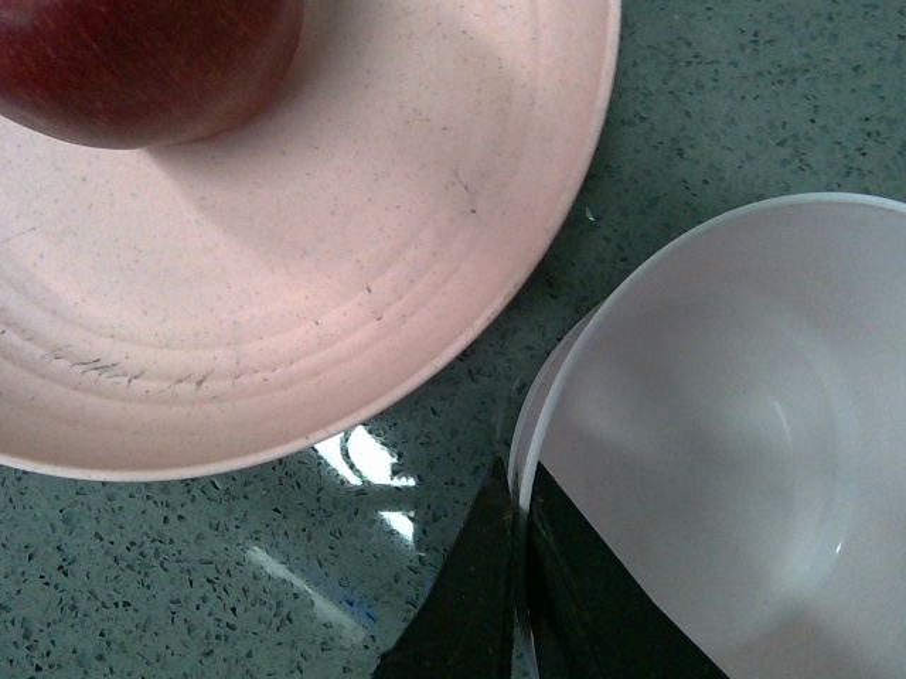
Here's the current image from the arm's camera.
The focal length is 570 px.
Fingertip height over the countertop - 0.05 m
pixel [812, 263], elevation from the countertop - 0.03 m
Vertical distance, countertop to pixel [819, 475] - 0.00 m
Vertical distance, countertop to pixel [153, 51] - 0.07 m
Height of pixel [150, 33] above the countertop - 0.07 m
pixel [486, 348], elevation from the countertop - 0.00 m
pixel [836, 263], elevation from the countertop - 0.03 m
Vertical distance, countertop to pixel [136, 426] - 0.02 m
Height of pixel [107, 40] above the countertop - 0.07 m
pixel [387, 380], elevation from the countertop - 0.02 m
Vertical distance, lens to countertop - 0.15 m
